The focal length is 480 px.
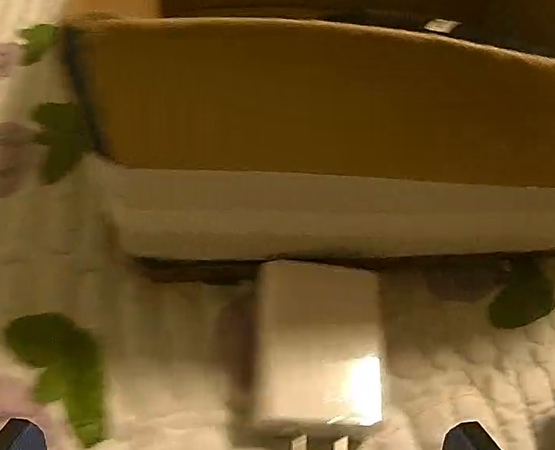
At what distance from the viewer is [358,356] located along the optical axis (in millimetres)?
139

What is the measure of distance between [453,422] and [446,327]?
37mm

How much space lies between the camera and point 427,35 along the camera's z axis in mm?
89

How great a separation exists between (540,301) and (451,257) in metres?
0.045

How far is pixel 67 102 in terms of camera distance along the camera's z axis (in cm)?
20.7

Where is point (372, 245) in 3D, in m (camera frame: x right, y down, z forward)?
(0.031, 0.006, 0.154)

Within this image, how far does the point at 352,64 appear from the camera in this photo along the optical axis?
9.5 cm

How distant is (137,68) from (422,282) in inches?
5.14

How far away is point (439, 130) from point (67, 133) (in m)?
0.154

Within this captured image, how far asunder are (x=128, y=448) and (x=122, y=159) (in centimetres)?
8.1

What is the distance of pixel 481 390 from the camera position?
14.9cm

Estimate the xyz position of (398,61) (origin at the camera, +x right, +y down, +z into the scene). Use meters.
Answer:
(0.025, -0.034, 0.094)

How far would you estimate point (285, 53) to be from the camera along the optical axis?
0.300 ft

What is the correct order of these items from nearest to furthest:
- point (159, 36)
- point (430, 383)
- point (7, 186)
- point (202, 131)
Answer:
point (159, 36) < point (202, 131) < point (430, 383) < point (7, 186)

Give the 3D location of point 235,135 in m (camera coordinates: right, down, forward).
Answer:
(-0.009, -0.020, 0.108)

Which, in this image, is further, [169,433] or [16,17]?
[16,17]

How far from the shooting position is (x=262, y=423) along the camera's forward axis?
0.126 meters

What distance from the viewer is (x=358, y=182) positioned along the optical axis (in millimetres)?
125

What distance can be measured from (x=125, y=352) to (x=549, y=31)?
10.28 inches

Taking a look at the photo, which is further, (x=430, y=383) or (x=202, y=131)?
(x=430, y=383)

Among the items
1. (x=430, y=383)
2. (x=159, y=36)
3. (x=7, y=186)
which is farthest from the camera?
(x=7, y=186)

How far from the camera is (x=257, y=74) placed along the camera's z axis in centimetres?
9.5
